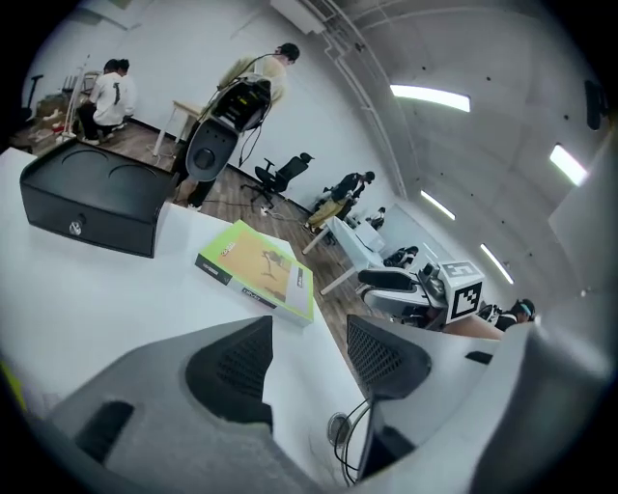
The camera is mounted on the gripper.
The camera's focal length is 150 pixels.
### What depth does the camera see the surface at (322, 199) at? Round it.
Its depth is about 3.6 metres.

### What's the depth of the surface at (353, 261) in this frame? Round it.
Approximately 1.6 metres.

### Please give distance of the surface at (367, 207) from the surface at (353, 261). Round it.
My estimate is 3.9 metres.

### distance camera the surface at (367, 207)
Round it.
Looks like 4.8 metres.

